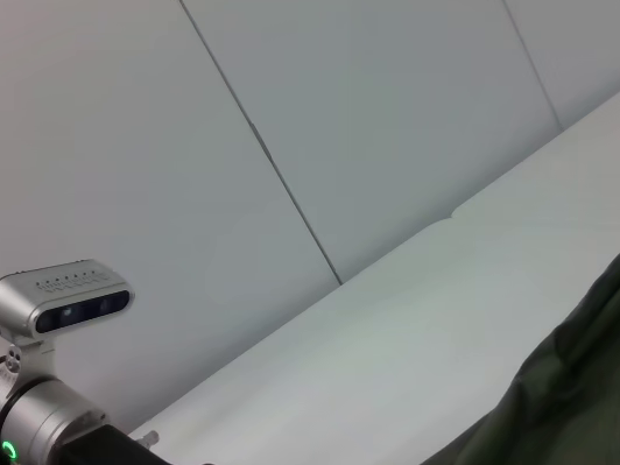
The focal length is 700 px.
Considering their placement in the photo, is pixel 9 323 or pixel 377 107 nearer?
pixel 9 323

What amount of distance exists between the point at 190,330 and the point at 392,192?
0.314m

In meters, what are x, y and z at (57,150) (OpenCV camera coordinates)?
(-0.280, -0.091, 0.786)

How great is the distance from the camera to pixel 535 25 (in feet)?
3.203

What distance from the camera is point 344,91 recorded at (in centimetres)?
89.3

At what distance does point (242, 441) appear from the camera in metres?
0.649

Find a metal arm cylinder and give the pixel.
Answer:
[8,410]

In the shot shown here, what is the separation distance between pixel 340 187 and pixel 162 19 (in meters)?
0.296

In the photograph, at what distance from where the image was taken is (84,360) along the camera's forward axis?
823 millimetres

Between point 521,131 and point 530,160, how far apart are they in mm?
57

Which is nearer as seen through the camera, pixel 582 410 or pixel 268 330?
pixel 582 410

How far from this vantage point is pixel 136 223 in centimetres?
82.4

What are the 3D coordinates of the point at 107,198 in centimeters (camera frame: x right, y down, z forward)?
(-23.2, -3.9, 81.0)

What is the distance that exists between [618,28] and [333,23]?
436mm

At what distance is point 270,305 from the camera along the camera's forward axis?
2.918ft

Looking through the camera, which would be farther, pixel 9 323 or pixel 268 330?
pixel 268 330

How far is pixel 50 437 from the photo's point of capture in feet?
1.333

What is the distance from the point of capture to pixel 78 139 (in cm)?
79.2
